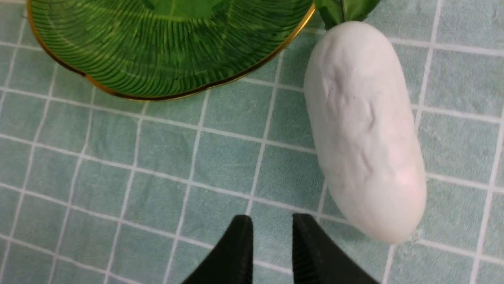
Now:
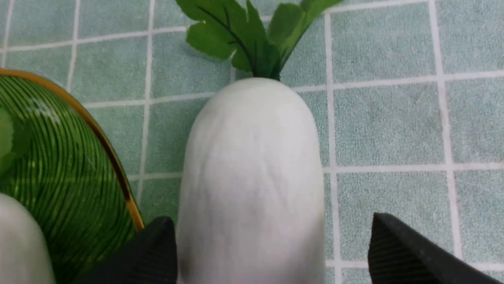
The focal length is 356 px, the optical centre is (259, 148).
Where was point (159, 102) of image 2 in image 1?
out of view
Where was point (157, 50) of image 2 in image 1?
out of view
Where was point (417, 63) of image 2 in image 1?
out of view
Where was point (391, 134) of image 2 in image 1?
out of view
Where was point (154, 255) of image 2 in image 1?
on the gripper
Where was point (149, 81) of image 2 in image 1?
out of view
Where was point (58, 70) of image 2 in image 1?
out of view
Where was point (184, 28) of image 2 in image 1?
out of view
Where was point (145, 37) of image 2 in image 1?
out of view
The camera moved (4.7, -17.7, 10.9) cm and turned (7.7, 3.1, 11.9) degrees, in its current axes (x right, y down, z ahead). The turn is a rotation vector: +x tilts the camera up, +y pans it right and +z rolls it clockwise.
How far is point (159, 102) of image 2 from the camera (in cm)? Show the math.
Same point in image 1: out of view, so can't triangulate
Depth by eye ≈ 18.3 cm
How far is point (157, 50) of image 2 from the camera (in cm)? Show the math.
Same point in image 1: out of view, so can't triangulate
Depth by eye ≈ 19.0 cm
